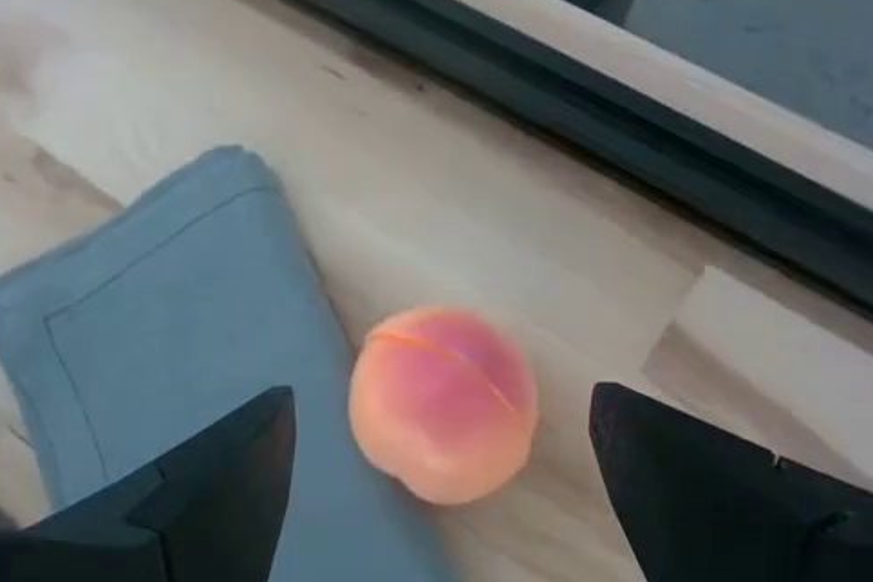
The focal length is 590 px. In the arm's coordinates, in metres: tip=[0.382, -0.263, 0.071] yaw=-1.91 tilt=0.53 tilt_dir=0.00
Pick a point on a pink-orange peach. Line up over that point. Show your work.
Pink-orange peach: pixel (445, 405)
Going straight down, the gripper lands at: (460, 398)
Error right in the image ≈ -0.003 m
Error up in the image ≈ -0.002 m
Image right, in the arm's axes = (cos(yaw), sin(yaw)) = (cos(-1.91), sin(-1.91)) = (-0.333, -0.943)
Image up, in the arm's axes = (-sin(yaw), cos(yaw)) = (0.943, -0.333)
Move = error right · image right + error up · image up = -0.003 · (-0.333, -0.943) + (-0.002) · (0.943, -0.333) = (-0.001, 0.003) m
Goal = tip + move = (0.382, -0.263) + (-0.001, 0.003) = (0.381, -0.260) m
Length of the move = √((-0.001)² + 0.003²) = 0.003 m
Lined up before the move (within 0.02 m)? 0.003 < 0.02, so yes
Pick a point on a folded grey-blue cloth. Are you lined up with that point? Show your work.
Folded grey-blue cloth: pixel (154, 364)
Going straight down, the gripper lands at: (460, 398)
Error right in the image ≈ -0.103 m
Error up in the image ≈ 0.009 m
Image right, in the arm's axes = (cos(yaw), sin(yaw)) = (cos(-1.91), sin(-1.91)) = (-0.333, -0.943)
Image up, in the arm's axes = (-sin(yaw), cos(yaw)) = (0.943, -0.333)
Move = error right · image right + error up · image up = -0.103 · (-0.333, -0.943) + 0.009 · (0.943, -0.333) = (0.043, 0.094) m
Goal = tip + move = (0.382, -0.263) + (0.043, 0.094) = (0.425, -0.169) m
Length of the move = √(0.043² + 0.094²) = 0.103 m
Lined up (within 0.02 m)? 0.103 ≥ 0.02, so no
